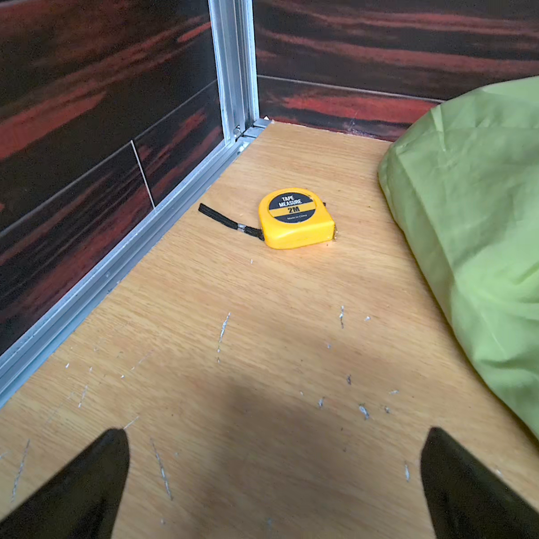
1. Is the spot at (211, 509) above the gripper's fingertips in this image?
No.
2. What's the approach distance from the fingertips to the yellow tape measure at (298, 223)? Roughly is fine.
18 cm.
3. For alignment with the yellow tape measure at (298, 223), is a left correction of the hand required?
No.
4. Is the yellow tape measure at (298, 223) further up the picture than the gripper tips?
Yes.
